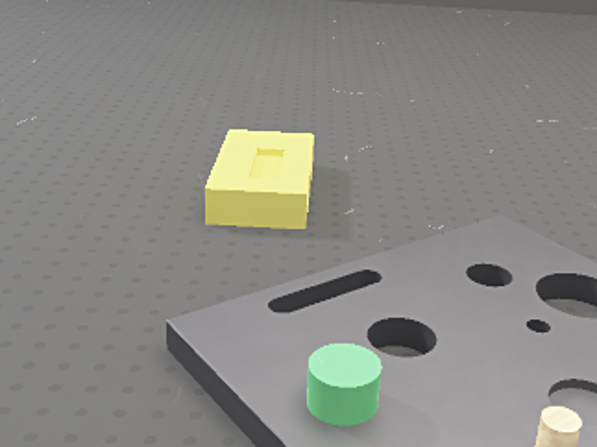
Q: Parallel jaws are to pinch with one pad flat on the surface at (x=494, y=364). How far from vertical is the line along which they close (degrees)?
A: 0 deg.
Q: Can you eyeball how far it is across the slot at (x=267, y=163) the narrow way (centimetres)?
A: 1.4 centimeters.
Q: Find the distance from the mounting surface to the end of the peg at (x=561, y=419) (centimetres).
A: 1.3 centimeters.
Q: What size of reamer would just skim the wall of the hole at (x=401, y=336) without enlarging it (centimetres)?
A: 2.3 centimeters.
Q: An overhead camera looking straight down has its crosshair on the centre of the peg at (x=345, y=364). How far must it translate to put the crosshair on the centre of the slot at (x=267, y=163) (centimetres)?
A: 17.3 centimeters.
